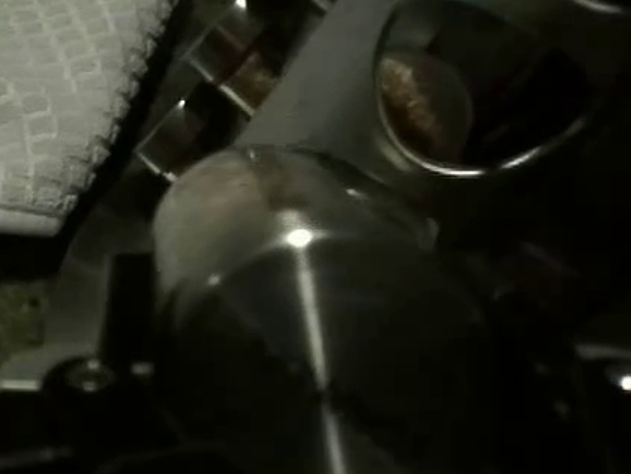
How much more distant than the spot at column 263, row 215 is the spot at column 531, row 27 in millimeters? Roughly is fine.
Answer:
70
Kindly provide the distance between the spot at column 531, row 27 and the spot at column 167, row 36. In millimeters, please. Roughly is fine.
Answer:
335
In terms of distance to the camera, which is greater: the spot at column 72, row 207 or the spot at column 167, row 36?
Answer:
spot at column 167, row 36
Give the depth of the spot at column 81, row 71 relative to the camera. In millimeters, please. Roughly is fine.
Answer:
465
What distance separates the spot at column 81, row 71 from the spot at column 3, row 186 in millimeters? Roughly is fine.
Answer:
77
